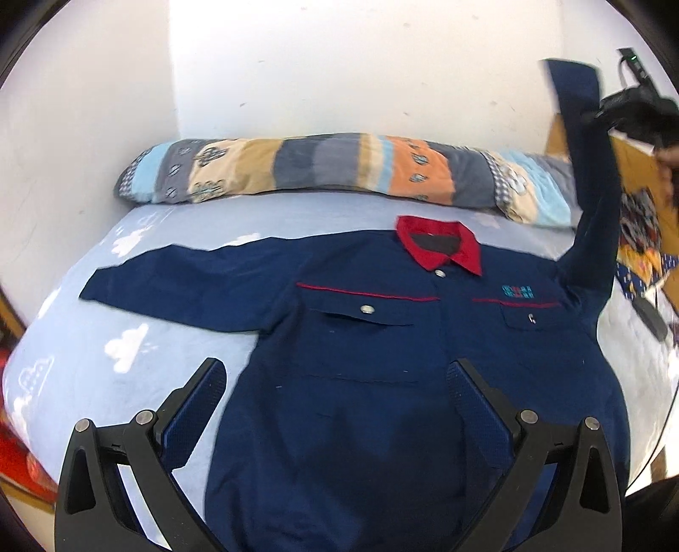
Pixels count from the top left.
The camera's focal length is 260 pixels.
What's the camera-distance offset of the spot at pixel (415, 263) beyond the spot at pixel (415, 328)?

The spot at pixel (415, 263) is farther by 4 in.

What's the camera-distance offset of the red collar seen at (439, 246) beyond the big navy work shirt seen at (374, 340)?

The red collar seen at (439, 246) is farther by 6 in.

What's the camera-distance offset of the spot at pixel (198, 153) beyond the spot at pixel (264, 283)?

The spot at pixel (198, 153) is farther by 10 in.

What's the camera-distance offset of the spot at pixel (361, 170) beyond the spot at pixel (187, 248)?

The spot at pixel (361, 170) is farther by 6 in.

distance camera the spot at pixel (472, 392)

I'd say 3 in.

how far is the red collar seen at (439, 246) from the big navy work shirt seen at (374, 340) in real life

Estimated: 10 in.

Quick check: how far is the spot at pixel (361, 170) from the spot at pixel (472, 392)?

My estimate is 25 in.

Let me check the distance from the spot at pixel (415, 263) to the spot at pixel (415, 328).

approx 6 in

